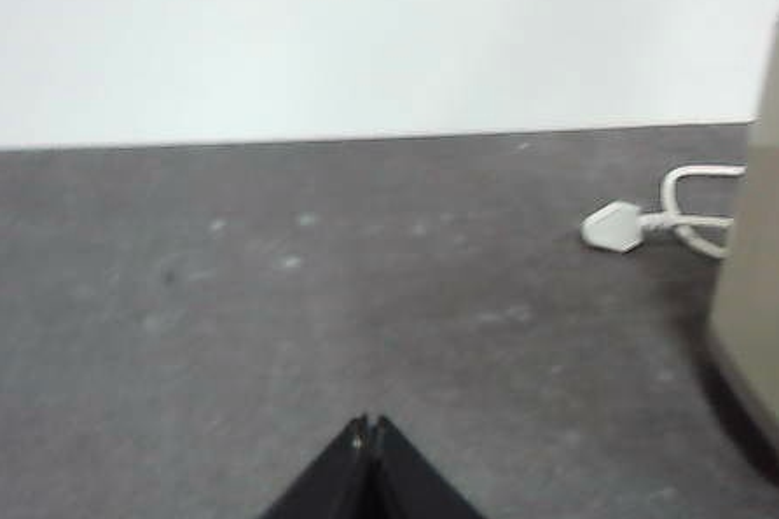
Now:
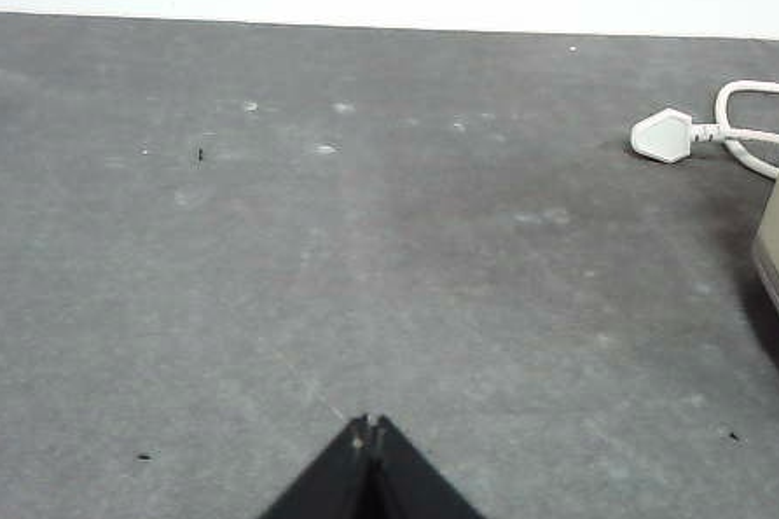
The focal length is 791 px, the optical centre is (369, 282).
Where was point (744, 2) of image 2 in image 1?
[681, 93]
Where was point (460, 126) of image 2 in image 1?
[421, 230]
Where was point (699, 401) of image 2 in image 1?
[670, 493]
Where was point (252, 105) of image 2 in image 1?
[218, 224]
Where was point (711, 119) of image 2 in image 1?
[658, 207]
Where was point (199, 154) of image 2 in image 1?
[169, 277]
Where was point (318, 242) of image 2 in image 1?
[288, 357]
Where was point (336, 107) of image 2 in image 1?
[300, 220]
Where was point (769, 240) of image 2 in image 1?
[719, 321]
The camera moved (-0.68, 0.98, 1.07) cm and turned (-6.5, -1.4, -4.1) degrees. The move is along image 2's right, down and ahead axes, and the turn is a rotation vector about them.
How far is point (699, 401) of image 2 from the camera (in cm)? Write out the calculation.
Match in image 1: (670, 493)
Lens distortion: small
With the camera's turn undone = (670, 493) rotated by (6.5, 1.4, 4.1) degrees = (672, 422)
Disparity in x = 672 − 699 = -27 px
Pixels from centre = 672 − 369 = 303 px
Depth = (focal length × move right − pixels from centre × move ahead) ÷ disparity = (791 × (-0.68) − 303 × 1.07) ÷ (-27) = (-537.88 − 324.21) ÷ (-27) = -862.09 ÷ (-27) = 31.9 cm
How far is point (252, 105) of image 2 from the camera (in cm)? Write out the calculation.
Match in image 1: (218, 224)
Lens distortion: small
With the camera's turn undone = (218, 224) rotated by (6.5, 1.4, 4.1) degrees = (244, 123)
Disparity in y = 123 − 105 = 18 px
Pixels from centre = 123 − 282 = -159 px
Depth = (focal length × move down − pixels from centre × move ahead) ÷ disparity = (791 × 0.98 − (-159) × 1.07) ÷ 18 = (775.18 − (-170.13)) ÷ 18 = 945.31 ÷ 18 = 52.5 cm
